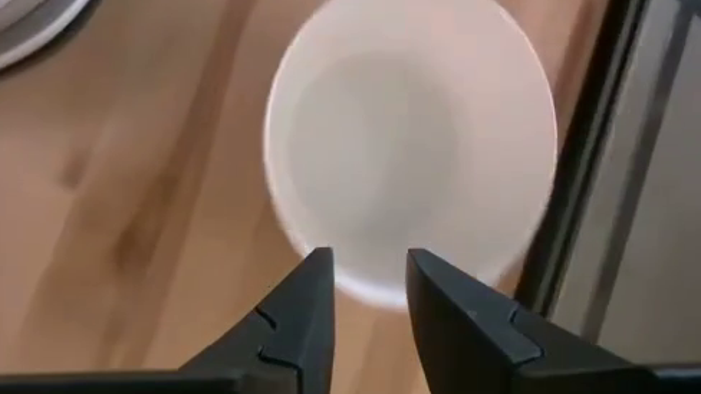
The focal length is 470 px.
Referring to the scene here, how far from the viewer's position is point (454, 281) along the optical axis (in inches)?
3.50

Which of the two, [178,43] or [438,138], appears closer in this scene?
[178,43]

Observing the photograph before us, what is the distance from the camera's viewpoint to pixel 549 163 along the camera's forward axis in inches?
9.90

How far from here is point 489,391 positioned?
6.8cm

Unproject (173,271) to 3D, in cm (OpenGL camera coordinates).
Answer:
(-9.2, -3.8, -24.2)

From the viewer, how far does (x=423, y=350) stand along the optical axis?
0.097 meters

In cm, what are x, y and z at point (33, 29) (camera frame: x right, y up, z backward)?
(-12.1, 6.4, -17.3)

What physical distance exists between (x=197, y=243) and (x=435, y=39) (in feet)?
0.554

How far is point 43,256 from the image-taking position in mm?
219

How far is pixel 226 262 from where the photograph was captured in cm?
25.2

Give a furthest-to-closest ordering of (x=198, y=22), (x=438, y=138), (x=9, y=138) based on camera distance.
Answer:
(x=438, y=138)
(x=198, y=22)
(x=9, y=138)

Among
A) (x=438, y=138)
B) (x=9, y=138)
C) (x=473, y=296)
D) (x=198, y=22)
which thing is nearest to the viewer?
(x=473, y=296)

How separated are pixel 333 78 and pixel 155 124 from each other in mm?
100

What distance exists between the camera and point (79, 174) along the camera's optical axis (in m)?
0.223

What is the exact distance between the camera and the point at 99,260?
22.8 centimetres

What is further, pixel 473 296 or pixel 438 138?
pixel 438 138

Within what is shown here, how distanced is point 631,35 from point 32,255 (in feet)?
1.289

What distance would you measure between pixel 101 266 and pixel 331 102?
14.8 cm

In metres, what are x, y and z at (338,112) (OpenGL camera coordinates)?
(-0.007, 0.048, -0.270)

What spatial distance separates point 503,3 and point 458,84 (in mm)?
78

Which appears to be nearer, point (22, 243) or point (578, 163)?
point (22, 243)

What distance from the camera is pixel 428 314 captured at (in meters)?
0.093
